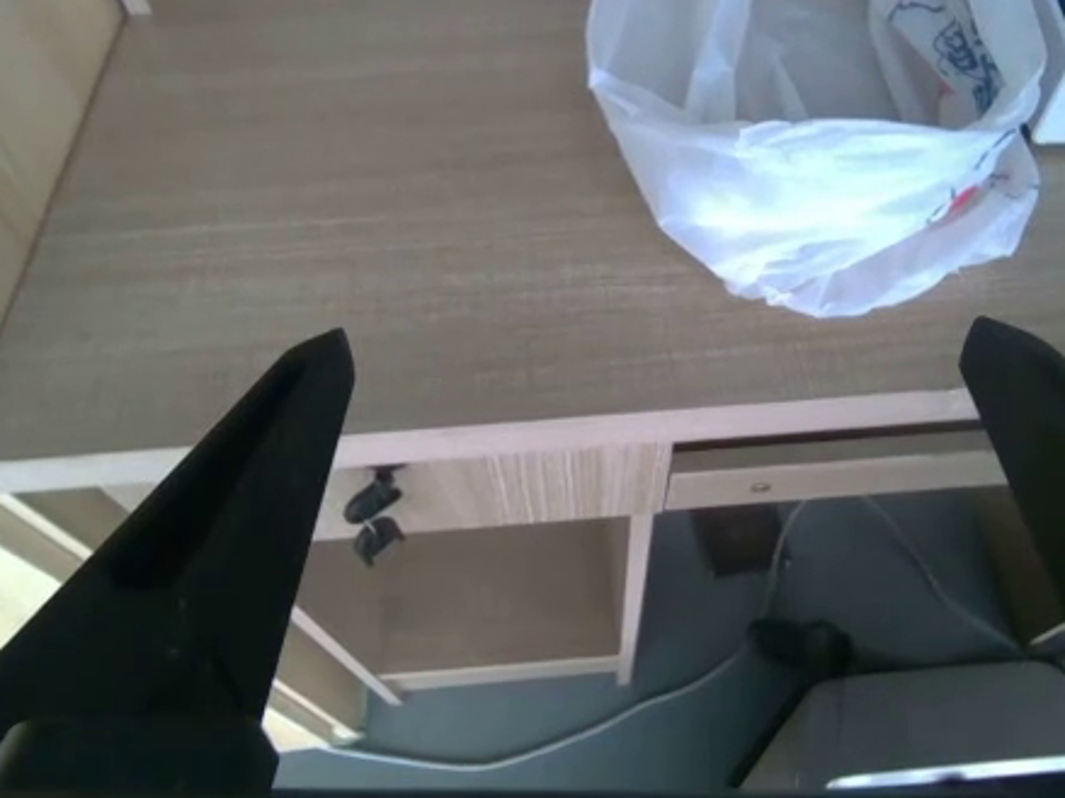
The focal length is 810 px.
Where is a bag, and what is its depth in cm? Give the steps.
Position in the image: (879, 168)
Edges: (610, 126), (1020, 126)
Span in pixels = 1020 - 610 = 410 px
Real span ≈ 17.8 cm
Depth = focal length · real span / span in pixels = 810 · 17.8 / 410 = 35.2 cm
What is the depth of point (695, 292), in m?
0.390
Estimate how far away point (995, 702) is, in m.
0.949
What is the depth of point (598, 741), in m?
0.934
